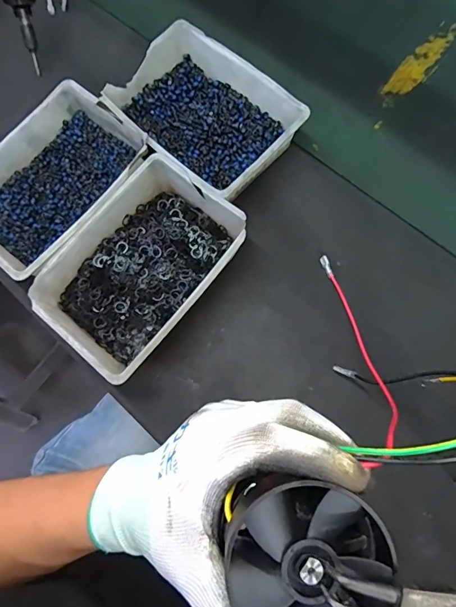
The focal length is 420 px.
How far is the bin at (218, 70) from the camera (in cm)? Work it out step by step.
Edge pixels: (149, 46), (280, 154)
Actual span ≈ 19.6 cm
Span in pixels = √((280 − 149)² + (154 − 46)²) = 170 px
Depth = focal length × actual span / span in pixels = 420 × 19.6 / 170 = 48.4 cm
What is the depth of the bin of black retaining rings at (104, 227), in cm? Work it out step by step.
Edge pixels: (206, 190), (69, 344)
Actual span ≈ 21.1 cm
Span in pixels = √((206 − 69)² + (344 − 190)²) = 206 px
Depth = focal length × actual span / span in pixels = 420 × 21.1 / 206 = 43.0 cm
